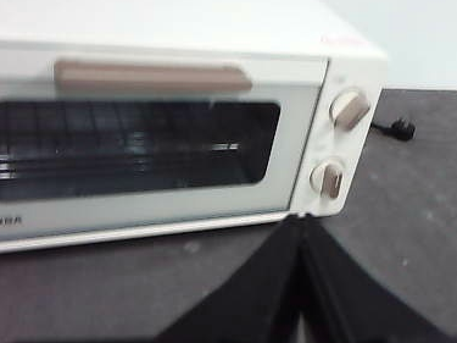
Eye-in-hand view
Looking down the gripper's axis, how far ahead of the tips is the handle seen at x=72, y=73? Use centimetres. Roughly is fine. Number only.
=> 24
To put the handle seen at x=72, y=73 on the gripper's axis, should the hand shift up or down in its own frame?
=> down
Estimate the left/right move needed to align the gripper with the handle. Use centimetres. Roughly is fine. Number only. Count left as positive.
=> 15
